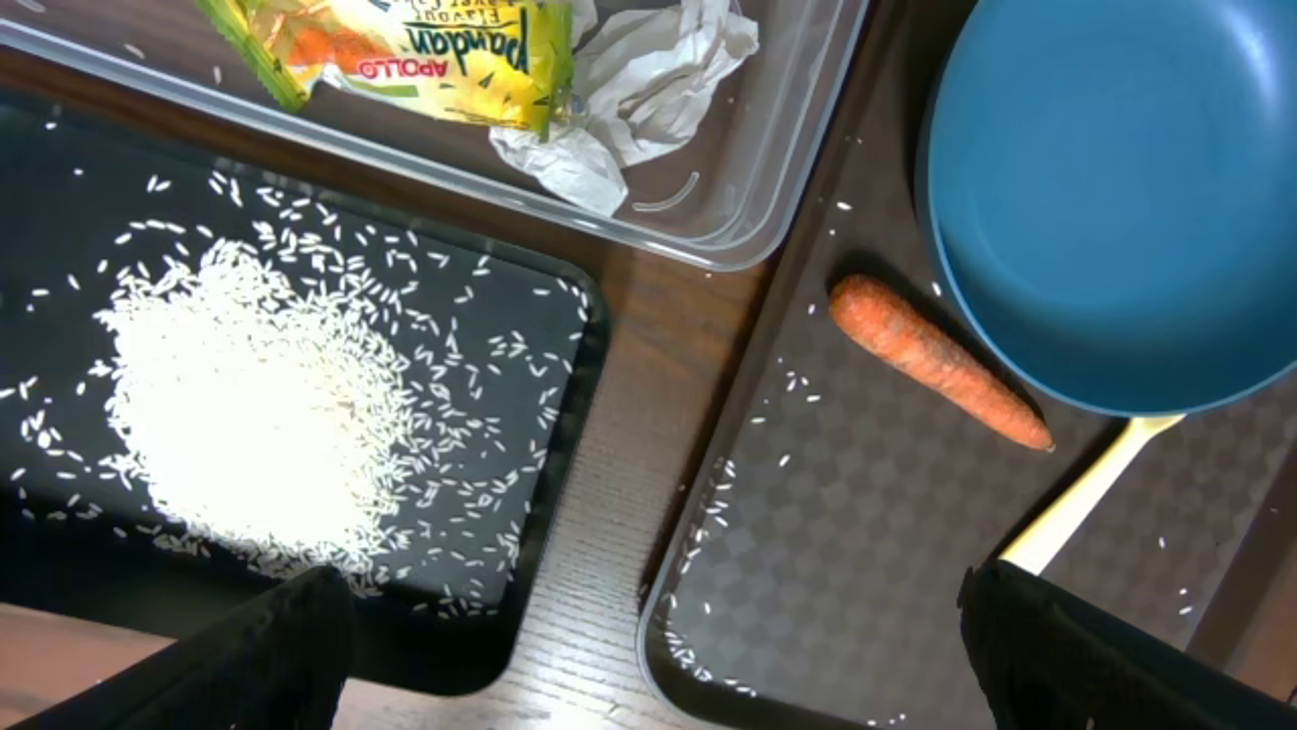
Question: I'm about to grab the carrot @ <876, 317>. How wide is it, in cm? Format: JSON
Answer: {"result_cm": 2.1}

